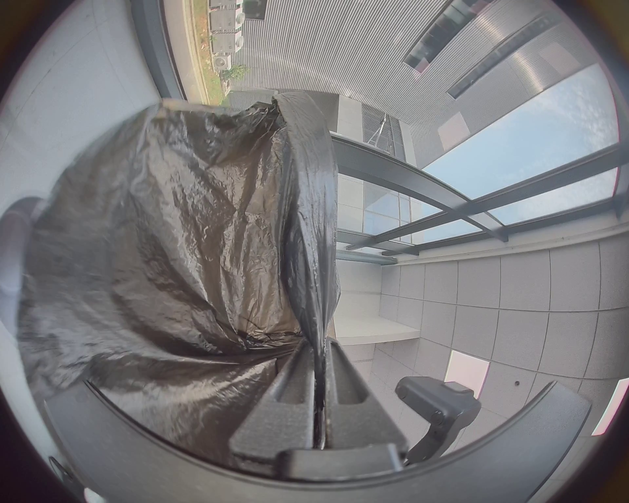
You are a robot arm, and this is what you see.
Judging by eye, the surface at 417,307 is 2.390 m from the camera.
Judging by eye, the surface at 435,190 is 0.914 m from the camera.
Judging by eye, the surface at 395,176 is 0.832 m from the camera.
Judging by eye, the surface at 405,389 is 0.170 m from the camera.
